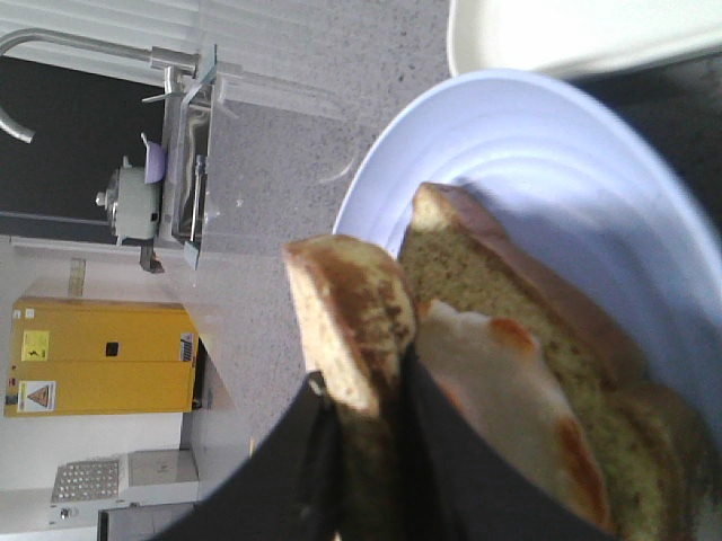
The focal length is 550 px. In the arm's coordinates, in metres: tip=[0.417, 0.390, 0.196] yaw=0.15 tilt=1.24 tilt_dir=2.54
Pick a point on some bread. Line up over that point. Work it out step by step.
Bread: pixel (459, 259)
Spot straight below the gripper: (521, 413)
Offset right in the image ≈ -0.026 m
Offset up in the image ≈ 0.047 m
Image right, in the arm's axes = (cos(yaw), sin(yaw)) = (cos(0.15), sin(0.15)) = (0.989, 0.149)
Image up, in the arm's axes = (-sin(yaw), cos(yaw)) = (-0.149, 0.989)
Move = offset right · image right + offset up · image up = -0.026 · (0.989, 0.149) + 0.047 · (-0.149, 0.989) = (-0.033, 0.043) m
Goal = tip + move = (0.417, 0.390) + (-0.033, 0.043) = (0.384, 0.433) m
Length of the move = √((-0.033)² + 0.043²) = 0.054 m
Lined up before the move (within 0.02 m)? 0.054 ≥ 0.02, so no
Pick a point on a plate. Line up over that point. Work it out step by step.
Plate: pixel (580, 192)
Spot straight below the gripper: (521, 413)
Offset right in the image ≈ 0.007 m
Offset up in the image ≈ 0.059 m
Image right, in the arm's axes = (cos(yaw), sin(yaw)) = (cos(0.15), sin(0.15)) = (0.989, 0.149)
Image up, in the arm's axes = (-sin(yaw), cos(yaw)) = (-0.149, 0.989)
Move = offset right · image right + offset up · image up = 0.007 · (0.989, 0.149) + 0.059 · (-0.149, 0.989) = (-0.002, 0.059) m
Goal = tip + move = (0.417, 0.390) + (-0.002, 0.059) = (0.415, 0.449) m
Length of the move = √((-0.002)² + 0.059²) = 0.059 m
Lined up before the move (within 0.02 m)? 0.059 ≥ 0.02, so no
